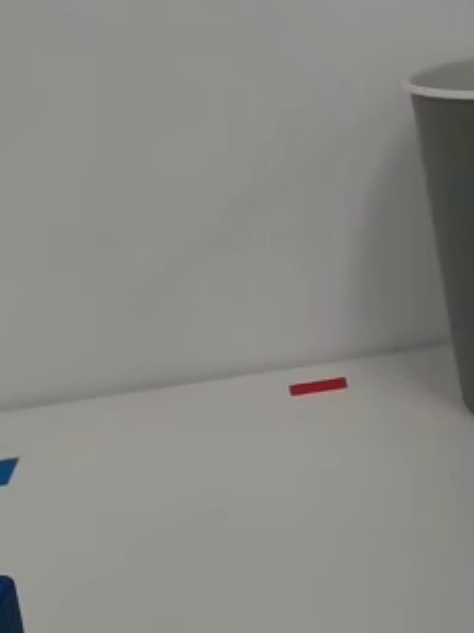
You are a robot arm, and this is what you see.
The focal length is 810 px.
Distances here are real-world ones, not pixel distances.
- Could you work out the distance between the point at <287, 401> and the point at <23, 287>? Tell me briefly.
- roughly 22.1 cm
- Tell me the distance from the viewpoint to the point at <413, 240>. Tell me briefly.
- 63.7 cm, roughly.
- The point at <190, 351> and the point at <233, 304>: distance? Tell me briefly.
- The distance is about 5.4 cm.
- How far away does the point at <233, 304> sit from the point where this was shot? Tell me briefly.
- Estimated at 65.5 cm.
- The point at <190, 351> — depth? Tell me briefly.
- That's 66.8 cm.
